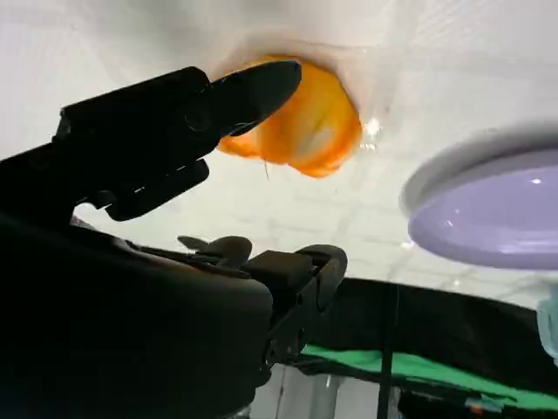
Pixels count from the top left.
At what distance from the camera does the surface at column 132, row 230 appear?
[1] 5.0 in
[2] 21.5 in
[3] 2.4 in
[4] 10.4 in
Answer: 2
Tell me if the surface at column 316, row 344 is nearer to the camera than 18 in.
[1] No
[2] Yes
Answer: 1
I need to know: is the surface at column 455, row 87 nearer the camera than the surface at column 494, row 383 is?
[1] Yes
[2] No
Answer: 1
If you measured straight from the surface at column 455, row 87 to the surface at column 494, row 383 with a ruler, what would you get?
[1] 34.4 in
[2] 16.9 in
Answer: 1
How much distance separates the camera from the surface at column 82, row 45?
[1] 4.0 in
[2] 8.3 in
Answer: 2
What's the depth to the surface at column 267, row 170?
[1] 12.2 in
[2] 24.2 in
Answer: 1
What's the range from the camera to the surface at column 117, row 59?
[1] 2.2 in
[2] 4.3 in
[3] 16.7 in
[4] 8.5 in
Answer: 4
